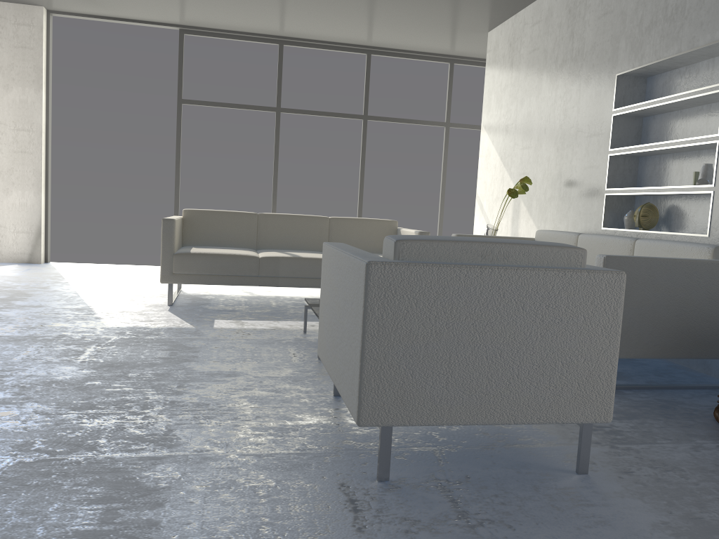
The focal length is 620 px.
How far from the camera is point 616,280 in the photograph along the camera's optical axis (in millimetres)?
1731

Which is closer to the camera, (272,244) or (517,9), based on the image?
(272,244)

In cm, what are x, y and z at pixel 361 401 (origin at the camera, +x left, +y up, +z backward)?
(-1, -34, -162)

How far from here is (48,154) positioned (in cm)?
626

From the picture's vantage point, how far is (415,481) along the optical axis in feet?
5.52

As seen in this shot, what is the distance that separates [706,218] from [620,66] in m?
1.14

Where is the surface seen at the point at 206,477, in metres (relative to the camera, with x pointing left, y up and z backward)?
(0.40, -0.55, -1.64)

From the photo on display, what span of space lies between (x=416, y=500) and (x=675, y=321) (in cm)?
170

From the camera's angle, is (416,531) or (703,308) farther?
(703,308)

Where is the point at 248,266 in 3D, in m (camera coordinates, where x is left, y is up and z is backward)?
(0.77, 0.02, -4.29)

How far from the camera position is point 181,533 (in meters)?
1.35

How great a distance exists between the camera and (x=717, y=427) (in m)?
2.29

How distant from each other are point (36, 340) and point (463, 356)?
230 centimetres

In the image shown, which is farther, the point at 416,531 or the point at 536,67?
the point at 536,67

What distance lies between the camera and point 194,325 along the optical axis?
3620mm

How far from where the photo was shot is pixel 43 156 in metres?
6.20

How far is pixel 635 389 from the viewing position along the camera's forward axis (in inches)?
108

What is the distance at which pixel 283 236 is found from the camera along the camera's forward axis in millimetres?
4914

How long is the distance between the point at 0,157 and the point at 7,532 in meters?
5.74

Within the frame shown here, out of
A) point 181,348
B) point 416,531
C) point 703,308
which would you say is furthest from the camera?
point 181,348

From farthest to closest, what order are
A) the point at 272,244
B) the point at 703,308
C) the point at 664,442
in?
the point at 272,244 → the point at 703,308 → the point at 664,442

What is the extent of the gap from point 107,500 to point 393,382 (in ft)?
2.46

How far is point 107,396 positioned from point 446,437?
122 cm
